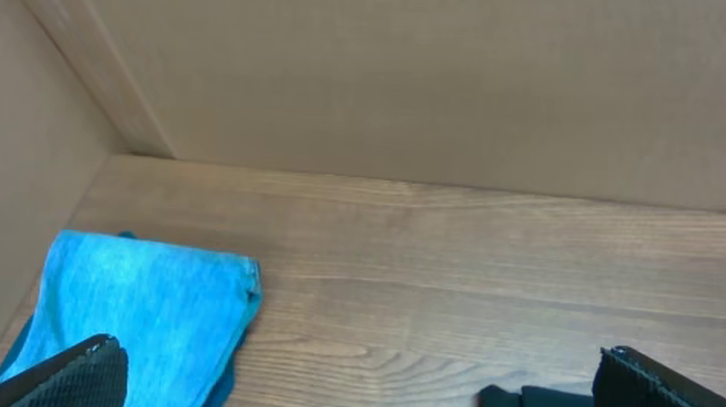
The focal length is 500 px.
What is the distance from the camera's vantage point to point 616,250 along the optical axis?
66.5 cm

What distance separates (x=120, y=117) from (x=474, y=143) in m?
0.529

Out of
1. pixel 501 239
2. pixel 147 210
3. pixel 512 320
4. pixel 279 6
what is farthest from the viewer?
pixel 147 210

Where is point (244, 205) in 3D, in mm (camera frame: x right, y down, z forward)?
(-177, 3, 745)

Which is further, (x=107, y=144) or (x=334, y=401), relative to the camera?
(x=107, y=144)

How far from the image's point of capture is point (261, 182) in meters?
0.768

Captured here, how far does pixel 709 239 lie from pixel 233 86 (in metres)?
0.665

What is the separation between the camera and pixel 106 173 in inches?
31.38

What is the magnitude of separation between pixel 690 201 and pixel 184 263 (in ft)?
2.198

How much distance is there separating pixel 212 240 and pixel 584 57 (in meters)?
0.532

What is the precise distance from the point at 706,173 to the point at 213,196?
68.2 centimetres

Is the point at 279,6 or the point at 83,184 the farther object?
the point at 83,184

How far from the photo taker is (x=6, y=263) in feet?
2.137

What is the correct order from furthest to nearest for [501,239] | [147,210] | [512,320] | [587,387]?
[147,210] → [501,239] → [512,320] → [587,387]

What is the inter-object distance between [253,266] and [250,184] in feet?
0.712

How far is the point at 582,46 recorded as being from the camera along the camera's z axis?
0.507 meters

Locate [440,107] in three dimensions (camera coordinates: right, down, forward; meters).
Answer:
(0.095, -0.118, 0.612)

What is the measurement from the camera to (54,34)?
64.0 centimetres

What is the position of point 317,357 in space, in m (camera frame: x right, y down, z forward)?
(-0.055, 0.187, 0.611)

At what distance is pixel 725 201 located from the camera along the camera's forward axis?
0.669m

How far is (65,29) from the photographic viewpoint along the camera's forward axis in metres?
0.618

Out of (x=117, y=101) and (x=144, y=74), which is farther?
(x=117, y=101)

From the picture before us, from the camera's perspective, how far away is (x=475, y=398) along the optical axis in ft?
1.880
